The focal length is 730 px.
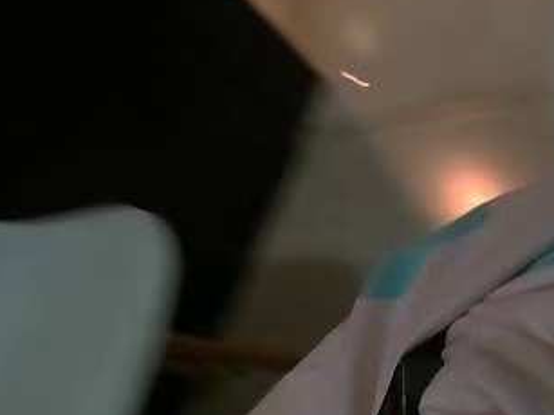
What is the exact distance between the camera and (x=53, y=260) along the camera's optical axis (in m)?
0.911

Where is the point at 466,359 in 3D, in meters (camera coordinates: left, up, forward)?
(-0.020, -0.016, 0.075)

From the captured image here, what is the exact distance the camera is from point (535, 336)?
0.078m

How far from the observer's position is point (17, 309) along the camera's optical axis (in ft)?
2.963

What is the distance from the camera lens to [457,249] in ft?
0.366

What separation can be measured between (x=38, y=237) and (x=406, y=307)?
925 mm

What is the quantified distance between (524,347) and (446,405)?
0.036ft

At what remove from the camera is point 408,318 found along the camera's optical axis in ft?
0.351

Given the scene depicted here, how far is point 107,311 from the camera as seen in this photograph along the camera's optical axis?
2.703ft

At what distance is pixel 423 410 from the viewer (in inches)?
2.87

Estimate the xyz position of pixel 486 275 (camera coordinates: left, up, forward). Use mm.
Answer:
(-29, -9, 99)

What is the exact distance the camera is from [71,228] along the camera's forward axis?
3.045 ft

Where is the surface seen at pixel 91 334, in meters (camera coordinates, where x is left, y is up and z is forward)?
(0.196, -0.137, 0.820)

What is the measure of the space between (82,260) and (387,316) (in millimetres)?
801

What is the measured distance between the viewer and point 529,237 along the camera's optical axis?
0.320ft
